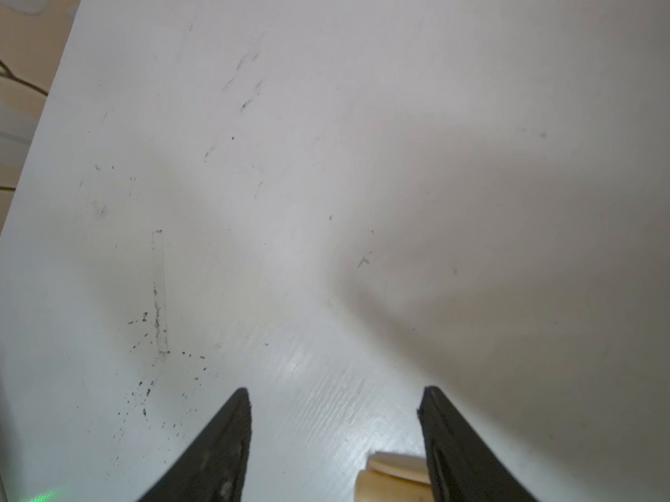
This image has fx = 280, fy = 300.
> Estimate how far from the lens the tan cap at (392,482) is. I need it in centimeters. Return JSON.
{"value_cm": 11.8}
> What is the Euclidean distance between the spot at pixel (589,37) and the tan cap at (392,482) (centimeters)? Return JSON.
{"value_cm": 18.3}
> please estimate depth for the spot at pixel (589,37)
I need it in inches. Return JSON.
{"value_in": 4.1}
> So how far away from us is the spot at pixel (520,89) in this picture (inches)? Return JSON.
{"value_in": 4.5}
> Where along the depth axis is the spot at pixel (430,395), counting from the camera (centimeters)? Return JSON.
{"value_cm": 8.2}
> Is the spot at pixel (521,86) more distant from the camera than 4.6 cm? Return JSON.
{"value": true}
